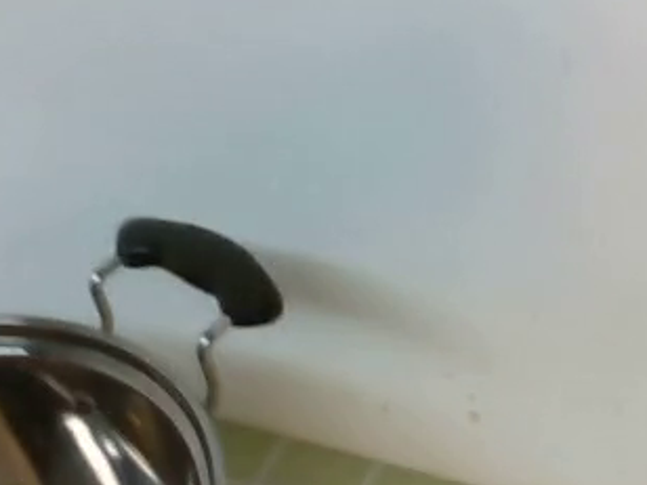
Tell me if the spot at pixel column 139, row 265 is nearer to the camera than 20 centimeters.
no
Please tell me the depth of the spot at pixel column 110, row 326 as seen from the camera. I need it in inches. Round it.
Maybe 23 inches.
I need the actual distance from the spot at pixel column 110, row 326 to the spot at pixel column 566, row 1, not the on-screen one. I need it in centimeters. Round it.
About 28 centimeters, straight-line.
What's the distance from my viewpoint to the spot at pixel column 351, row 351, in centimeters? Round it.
The depth is 52 centimeters.
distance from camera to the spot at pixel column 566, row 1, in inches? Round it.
Approximately 15 inches.
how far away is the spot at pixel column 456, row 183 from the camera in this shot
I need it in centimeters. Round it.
Somewhere near 44 centimeters.
